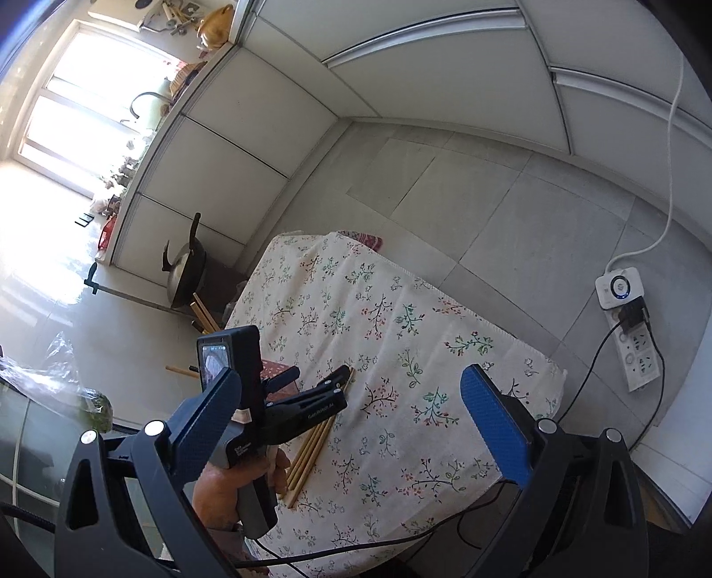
What's the camera's distance to the point at (554, 270)? (Unit: inches) Roughly is fine.
=> 17
Checking: how far is the point at (200, 166) from my camera right now? (Unit: inches) Roughly is fine.
=> 39
how much farther is the point at (491, 78) compared to the point at (209, 449)
(Unit: inches) Roughly is fine.
=> 11
Tell me if the point at (584, 317) is farther away than the point at (398, 109). Write 1 for yes and 0 for no.
=> 0
